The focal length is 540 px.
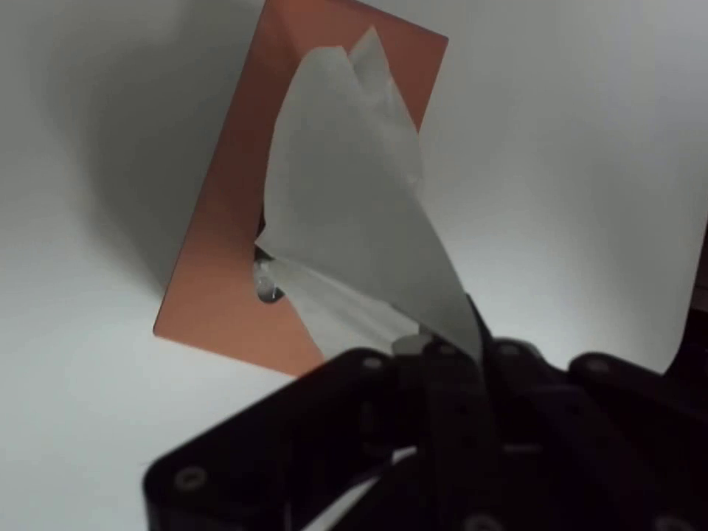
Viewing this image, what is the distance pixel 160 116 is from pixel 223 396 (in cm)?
23.4

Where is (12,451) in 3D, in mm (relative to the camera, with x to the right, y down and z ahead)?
(-268, 146, 423)

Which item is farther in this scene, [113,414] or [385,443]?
[113,414]

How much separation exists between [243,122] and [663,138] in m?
0.398

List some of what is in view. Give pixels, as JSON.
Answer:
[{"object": "napkin", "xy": [348, 192]}]

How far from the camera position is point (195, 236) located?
0.322m

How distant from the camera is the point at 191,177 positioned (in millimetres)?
441

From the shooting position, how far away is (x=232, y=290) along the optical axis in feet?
1.072

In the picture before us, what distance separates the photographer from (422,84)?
1.118 feet

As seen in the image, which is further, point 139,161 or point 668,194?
point 668,194

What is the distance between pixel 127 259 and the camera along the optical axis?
1.426 feet

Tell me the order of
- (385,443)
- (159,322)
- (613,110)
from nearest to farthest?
(385,443)
(159,322)
(613,110)

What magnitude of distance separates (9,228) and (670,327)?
57.8 cm

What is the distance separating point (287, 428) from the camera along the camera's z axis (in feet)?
0.321

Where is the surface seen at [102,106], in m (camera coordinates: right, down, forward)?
(-0.200, -0.127, 0.431)

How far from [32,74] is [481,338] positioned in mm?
436

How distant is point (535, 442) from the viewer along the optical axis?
101mm

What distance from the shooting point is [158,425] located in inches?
17.26
